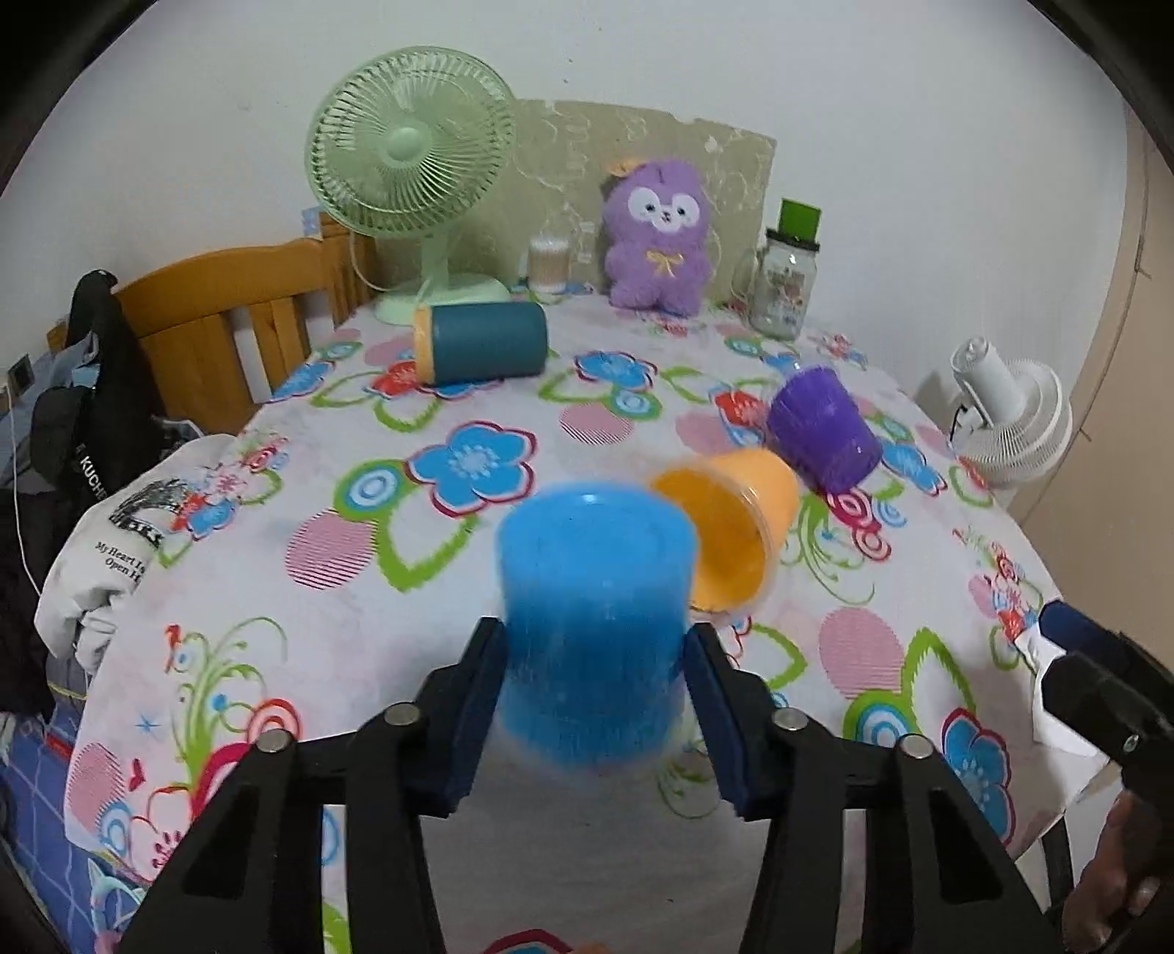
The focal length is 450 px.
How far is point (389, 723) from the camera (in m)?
0.07
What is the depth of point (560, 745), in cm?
13.4
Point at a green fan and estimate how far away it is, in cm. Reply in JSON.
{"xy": [376, 157], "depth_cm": 28.5}
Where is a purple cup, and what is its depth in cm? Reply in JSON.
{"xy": [817, 428], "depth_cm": 27.1}
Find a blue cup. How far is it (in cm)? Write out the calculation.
Location: (560, 581)
Endpoints: (507, 626), (687, 625)
Size in pixels = √((687 − 507)² + (626 − 625)²) = 180 px
Physical size ≈ 4.9 cm
Depth = focal length × physical size / size in pixels = 450 × 4.9 / 180 = 12.2 cm
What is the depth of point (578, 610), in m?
0.11
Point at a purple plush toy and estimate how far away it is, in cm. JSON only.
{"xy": [658, 213], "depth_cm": 46.4}
